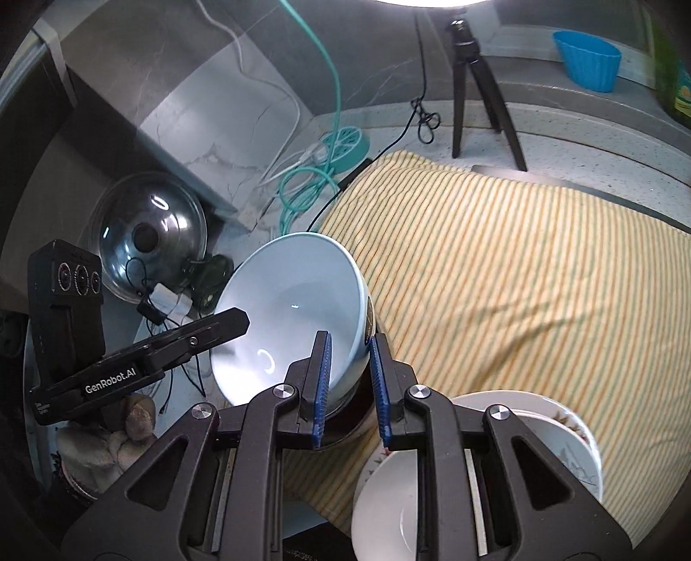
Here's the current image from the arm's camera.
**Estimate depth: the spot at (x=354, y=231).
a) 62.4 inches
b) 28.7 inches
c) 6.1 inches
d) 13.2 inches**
d) 13.2 inches

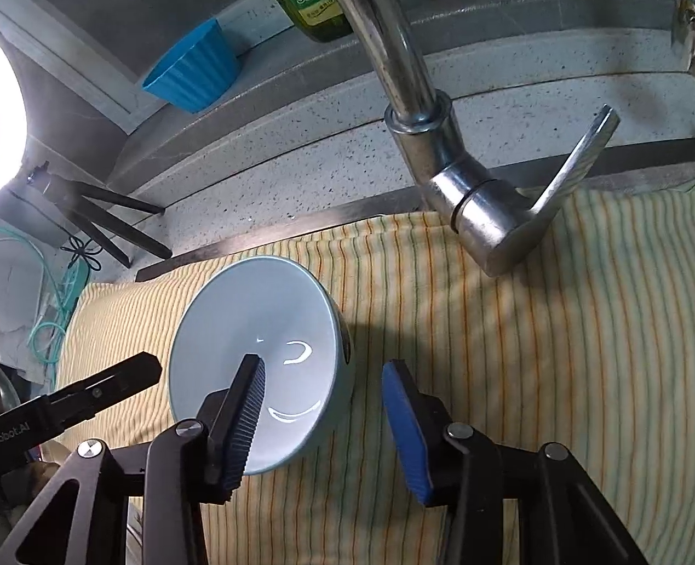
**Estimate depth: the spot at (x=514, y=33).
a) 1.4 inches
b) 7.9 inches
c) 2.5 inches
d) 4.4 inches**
b) 7.9 inches

